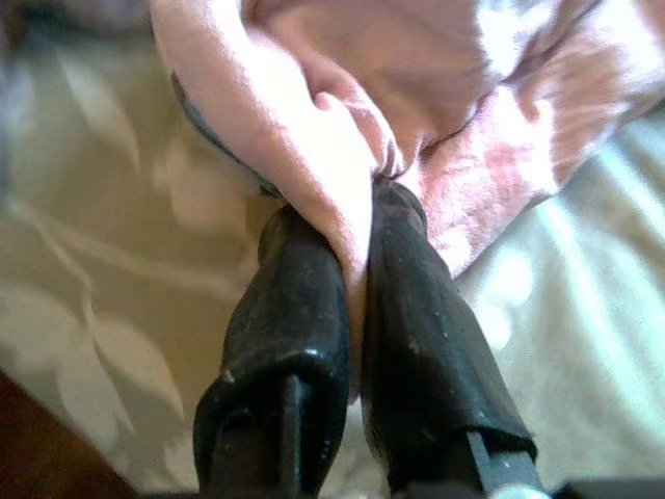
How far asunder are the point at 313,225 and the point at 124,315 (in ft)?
0.287

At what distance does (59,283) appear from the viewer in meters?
0.125

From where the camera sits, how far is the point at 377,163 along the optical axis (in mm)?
92

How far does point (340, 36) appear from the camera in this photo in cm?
8.8

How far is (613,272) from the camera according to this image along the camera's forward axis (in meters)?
0.119

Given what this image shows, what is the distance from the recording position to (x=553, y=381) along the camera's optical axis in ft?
0.364

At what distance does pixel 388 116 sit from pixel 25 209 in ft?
0.351

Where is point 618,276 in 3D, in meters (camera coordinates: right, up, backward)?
(0.084, -0.009, -0.119)

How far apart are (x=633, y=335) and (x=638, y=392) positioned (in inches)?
0.60

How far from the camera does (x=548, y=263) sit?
0.114 metres

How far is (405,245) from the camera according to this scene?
0.212ft

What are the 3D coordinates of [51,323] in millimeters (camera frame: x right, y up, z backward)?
(-86, -24, -130)

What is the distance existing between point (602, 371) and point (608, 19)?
9.1 centimetres

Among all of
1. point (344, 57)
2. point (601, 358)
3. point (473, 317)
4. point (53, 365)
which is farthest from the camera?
point (53, 365)

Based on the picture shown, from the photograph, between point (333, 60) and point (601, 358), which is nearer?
point (333, 60)

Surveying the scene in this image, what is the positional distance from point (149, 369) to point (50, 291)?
3.8cm

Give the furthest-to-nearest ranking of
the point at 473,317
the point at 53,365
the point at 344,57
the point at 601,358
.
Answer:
the point at 53,365, the point at 601,358, the point at 344,57, the point at 473,317

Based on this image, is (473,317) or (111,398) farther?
(111,398)

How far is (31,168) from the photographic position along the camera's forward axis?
0.120 m

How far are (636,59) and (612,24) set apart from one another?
0.035 feet

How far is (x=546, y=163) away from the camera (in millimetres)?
109

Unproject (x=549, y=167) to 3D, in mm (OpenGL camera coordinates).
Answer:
(59, 21, -110)

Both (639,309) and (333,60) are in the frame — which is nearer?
(333,60)
